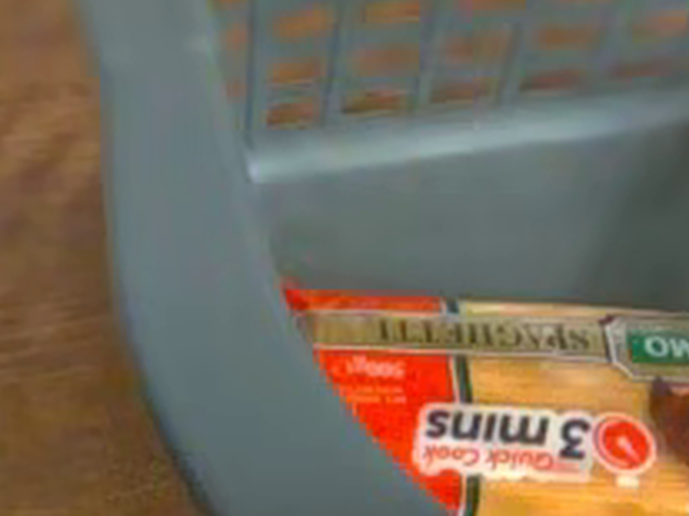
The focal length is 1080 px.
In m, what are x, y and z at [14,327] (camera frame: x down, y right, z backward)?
(0.028, -0.132, -0.418)

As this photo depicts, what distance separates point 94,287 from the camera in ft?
1.425

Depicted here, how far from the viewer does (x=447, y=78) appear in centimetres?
43.8

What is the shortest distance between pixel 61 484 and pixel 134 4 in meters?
0.284

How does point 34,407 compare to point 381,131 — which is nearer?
point 34,407

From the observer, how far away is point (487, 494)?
35.0 cm

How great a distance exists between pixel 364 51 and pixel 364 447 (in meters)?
0.315

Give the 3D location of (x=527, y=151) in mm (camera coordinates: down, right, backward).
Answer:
(-43, 70, -463)

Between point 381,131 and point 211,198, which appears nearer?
point 211,198

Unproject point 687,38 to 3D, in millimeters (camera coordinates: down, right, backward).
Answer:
(-85, 128, -455)

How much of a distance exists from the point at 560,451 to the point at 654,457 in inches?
1.13

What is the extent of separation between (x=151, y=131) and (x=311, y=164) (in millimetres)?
316

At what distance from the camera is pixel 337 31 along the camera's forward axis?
40.1cm

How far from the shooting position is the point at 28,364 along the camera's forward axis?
411 millimetres

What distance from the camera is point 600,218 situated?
45.6cm

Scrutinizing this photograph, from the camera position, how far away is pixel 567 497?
1.156ft

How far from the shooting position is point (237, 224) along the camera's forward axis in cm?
12.4

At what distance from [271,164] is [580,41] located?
126 mm

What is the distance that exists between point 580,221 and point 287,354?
351 mm

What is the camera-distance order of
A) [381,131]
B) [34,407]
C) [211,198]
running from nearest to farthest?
[211,198] < [34,407] < [381,131]

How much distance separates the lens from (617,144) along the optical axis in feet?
1.547

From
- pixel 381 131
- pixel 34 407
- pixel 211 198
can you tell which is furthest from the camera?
pixel 381 131
